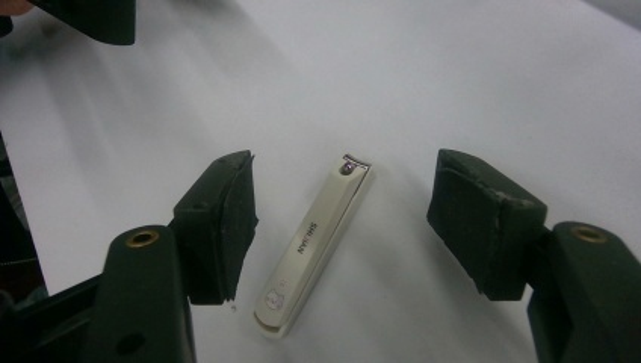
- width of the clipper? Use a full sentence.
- The estimated width of the clipper is 0.6 inches.
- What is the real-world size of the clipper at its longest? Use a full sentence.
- Along its longest axis, the clipper measures 2.8 inches.
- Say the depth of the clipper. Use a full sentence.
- The clipper sits 4.4 inches from the camera.
